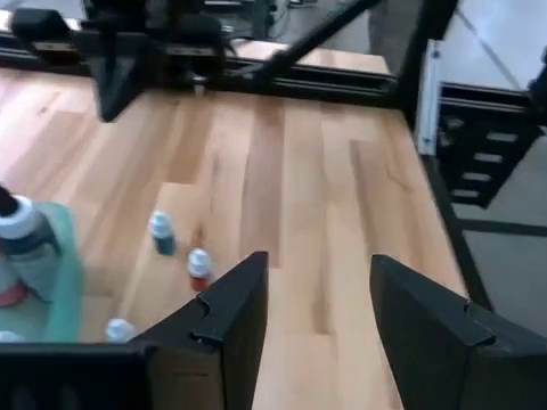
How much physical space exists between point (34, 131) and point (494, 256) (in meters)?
1.61

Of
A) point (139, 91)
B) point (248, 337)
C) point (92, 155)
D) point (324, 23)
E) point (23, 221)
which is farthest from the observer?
point (324, 23)

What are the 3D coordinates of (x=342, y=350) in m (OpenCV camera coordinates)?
(0.058, 0.122, 0.304)

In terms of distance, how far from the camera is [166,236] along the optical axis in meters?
0.34

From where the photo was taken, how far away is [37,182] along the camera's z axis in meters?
0.41

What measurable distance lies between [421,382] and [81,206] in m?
0.39

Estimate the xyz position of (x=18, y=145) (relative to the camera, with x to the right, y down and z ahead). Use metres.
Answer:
(-0.297, -0.070, 0.445)

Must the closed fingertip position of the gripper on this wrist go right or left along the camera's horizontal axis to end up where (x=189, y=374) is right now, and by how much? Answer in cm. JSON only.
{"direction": "left", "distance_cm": 2.6}

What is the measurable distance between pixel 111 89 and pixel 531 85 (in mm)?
665

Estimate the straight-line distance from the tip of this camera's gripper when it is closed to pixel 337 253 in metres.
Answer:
0.27

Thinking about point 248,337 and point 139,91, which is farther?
point 139,91

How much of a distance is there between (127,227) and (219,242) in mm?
93

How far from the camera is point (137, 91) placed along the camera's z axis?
359 millimetres

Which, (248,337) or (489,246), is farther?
(489,246)

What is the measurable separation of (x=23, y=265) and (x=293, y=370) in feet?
0.70

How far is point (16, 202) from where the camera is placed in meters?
0.25

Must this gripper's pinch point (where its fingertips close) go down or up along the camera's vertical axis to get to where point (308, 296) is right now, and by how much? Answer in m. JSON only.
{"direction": "down", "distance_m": 0.064}

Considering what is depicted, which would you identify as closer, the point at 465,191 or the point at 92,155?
the point at 92,155

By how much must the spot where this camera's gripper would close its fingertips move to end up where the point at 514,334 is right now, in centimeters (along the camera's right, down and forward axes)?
(2.5, 0.2, -4.9)

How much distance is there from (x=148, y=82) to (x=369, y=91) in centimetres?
35.1

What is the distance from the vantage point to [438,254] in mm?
384

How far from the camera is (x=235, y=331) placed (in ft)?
0.21

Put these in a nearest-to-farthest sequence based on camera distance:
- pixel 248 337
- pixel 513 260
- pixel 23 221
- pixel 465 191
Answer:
pixel 248 337, pixel 23 221, pixel 465 191, pixel 513 260

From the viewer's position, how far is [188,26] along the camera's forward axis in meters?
0.35

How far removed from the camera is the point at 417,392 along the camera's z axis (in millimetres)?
76

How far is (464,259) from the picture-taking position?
38.4 centimetres

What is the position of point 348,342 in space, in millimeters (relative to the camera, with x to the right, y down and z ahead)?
(64, 117, 309)
